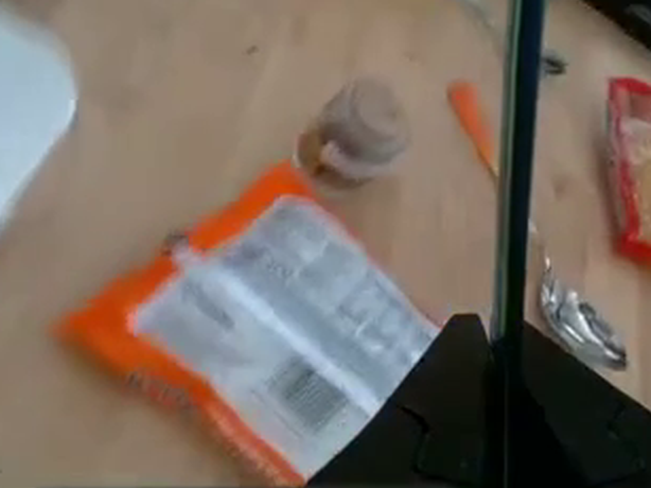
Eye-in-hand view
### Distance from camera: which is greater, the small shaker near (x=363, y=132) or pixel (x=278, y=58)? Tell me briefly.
It's pixel (x=278, y=58).

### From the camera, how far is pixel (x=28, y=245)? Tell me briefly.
Maybe 27.5 centimeters.

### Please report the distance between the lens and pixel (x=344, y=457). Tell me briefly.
Pixel (x=344, y=457) sits about 6.5 centimeters away.

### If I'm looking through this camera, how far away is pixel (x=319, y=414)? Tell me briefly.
Roughly 26.1 centimeters.

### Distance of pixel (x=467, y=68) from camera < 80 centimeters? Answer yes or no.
yes

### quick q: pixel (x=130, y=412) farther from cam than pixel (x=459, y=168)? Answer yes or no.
no

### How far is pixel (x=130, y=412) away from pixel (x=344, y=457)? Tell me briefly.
Around 21.9 centimeters, point to point.

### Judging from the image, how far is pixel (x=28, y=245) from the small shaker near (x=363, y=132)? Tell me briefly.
Approximately 14.2 centimeters.

